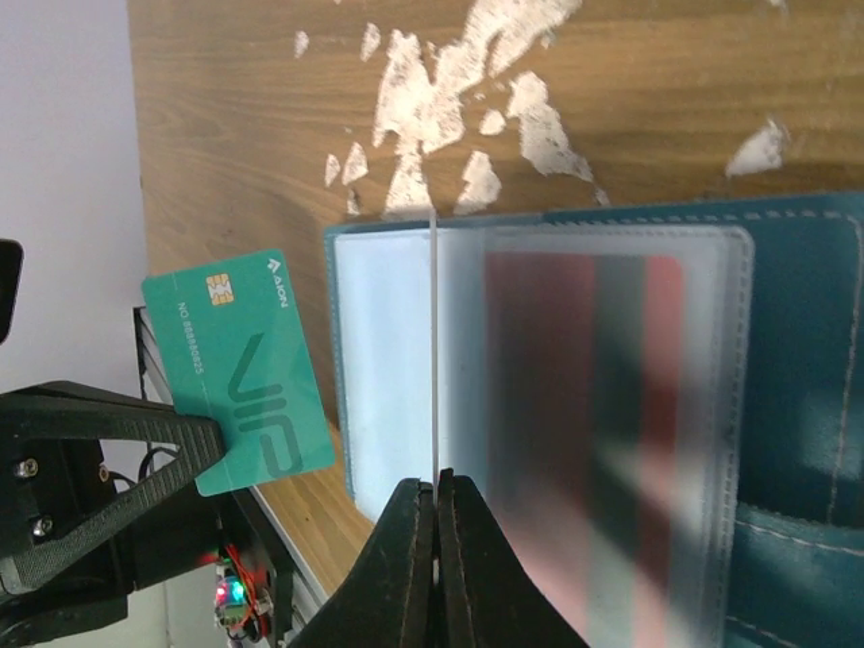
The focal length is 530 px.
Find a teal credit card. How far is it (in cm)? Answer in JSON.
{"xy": [226, 317], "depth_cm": 19.4}
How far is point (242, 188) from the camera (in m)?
0.270
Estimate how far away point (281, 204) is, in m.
0.234
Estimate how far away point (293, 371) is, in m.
0.196
